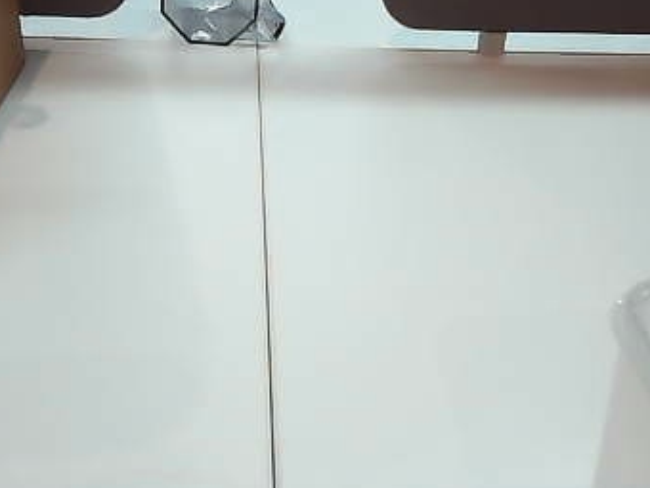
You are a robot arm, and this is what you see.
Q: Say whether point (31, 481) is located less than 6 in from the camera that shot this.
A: No.
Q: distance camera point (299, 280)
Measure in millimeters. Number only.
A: 420
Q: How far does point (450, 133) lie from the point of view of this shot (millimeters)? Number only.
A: 579
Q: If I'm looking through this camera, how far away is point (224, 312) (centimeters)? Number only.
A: 39.4
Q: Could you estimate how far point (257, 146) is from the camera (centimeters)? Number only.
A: 54.8
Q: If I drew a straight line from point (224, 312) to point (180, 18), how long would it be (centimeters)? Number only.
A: 36.8
